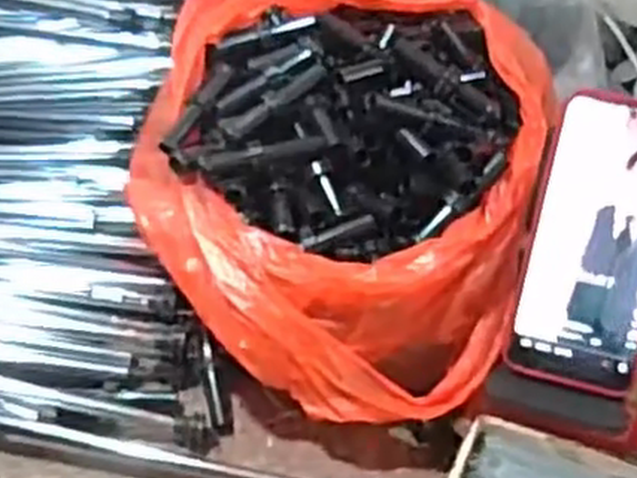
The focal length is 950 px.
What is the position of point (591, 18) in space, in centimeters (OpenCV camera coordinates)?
(22.1, -17.8, 75.2)

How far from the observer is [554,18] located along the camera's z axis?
735 mm

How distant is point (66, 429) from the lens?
0.58 m

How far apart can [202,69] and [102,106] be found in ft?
0.39

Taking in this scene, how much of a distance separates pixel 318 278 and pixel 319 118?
10.9 cm

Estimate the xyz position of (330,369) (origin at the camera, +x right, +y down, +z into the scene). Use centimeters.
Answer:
(0.8, 7.3, 53.4)

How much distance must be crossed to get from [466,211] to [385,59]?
0.11m

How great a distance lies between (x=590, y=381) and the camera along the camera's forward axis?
53.9cm

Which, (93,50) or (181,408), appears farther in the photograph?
(93,50)

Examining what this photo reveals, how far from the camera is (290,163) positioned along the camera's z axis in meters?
0.59

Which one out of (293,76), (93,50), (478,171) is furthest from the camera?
(93,50)

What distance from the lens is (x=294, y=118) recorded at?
57.7cm

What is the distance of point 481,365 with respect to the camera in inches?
21.55

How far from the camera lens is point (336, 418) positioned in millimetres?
541

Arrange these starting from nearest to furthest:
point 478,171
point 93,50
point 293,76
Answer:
1. point 478,171
2. point 293,76
3. point 93,50

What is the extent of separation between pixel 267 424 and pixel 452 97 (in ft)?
0.76

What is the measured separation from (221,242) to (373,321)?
9.7 cm

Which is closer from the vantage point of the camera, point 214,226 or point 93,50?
point 214,226

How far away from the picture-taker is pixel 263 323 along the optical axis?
1.754 feet

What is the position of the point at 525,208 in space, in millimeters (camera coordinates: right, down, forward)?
(120, -18, 541)

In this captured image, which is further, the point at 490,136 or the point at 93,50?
the point at 93,50

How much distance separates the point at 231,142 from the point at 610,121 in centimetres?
21.7

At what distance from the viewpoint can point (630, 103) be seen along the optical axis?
50.5cm
